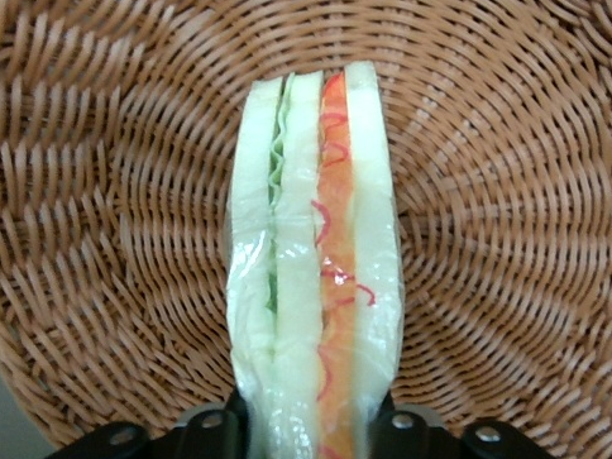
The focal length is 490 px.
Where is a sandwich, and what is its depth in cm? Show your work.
Position in the image: (316, 333)
Endpoints: (226, 292), (402, 292)
Size in pixels = 402 - 226 = 176 px
Physical size ≈ 5.0 cm
Distance = focal length * physical size / size in pixels = 490 * 5.0 / 176 = 13.9 cm
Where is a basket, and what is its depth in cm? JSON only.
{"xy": [554, 170], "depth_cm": 19.3}
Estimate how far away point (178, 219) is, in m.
0.213
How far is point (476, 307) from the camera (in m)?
0.212
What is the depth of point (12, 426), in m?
0.261
